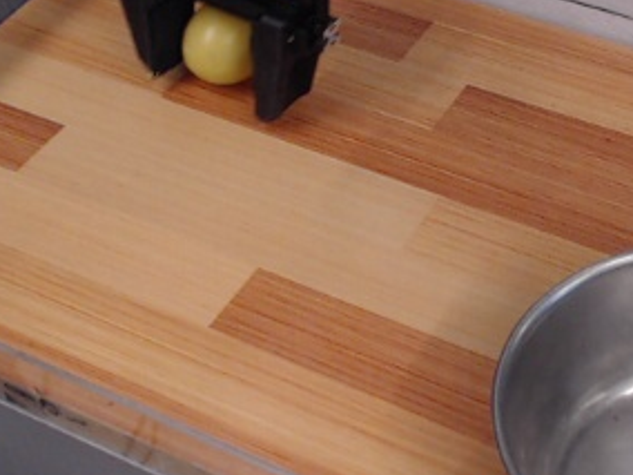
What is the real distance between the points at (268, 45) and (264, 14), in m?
0.012
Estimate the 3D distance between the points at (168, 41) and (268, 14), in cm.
7.3
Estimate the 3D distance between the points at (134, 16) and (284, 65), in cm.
7.0
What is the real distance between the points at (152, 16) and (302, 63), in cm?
6.1
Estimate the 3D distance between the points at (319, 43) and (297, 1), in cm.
1.7
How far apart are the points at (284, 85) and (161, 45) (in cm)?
6.6
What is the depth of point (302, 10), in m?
0.485
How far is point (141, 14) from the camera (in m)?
0.517
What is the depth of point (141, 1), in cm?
51.3
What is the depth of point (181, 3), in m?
0.537
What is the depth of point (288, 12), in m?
0.483
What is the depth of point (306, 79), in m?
0.524
